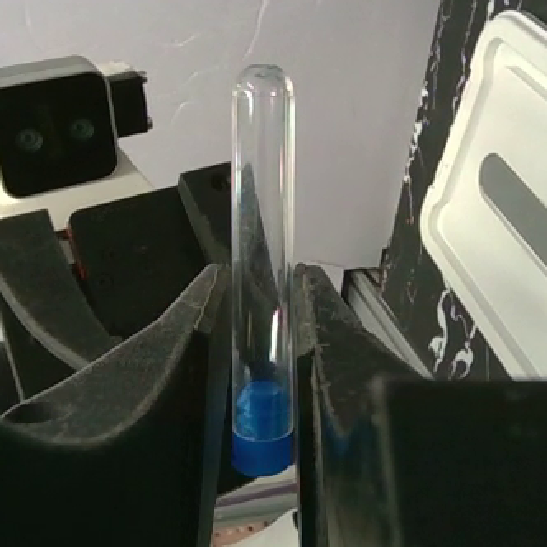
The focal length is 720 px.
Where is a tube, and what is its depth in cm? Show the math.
Pixel: (264, 112)
Edge pixels: (262, 66), (262, 475)
Apparent size = 475 - 66 = 409 px
Real size ≈ 8.5 cm
Distance from the camera = focal length · real size / apparent size = 720 · 8.5 / 409 = 15.0 cm
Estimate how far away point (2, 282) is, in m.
0.20
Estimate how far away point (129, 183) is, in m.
0.26
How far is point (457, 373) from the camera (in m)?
0.60
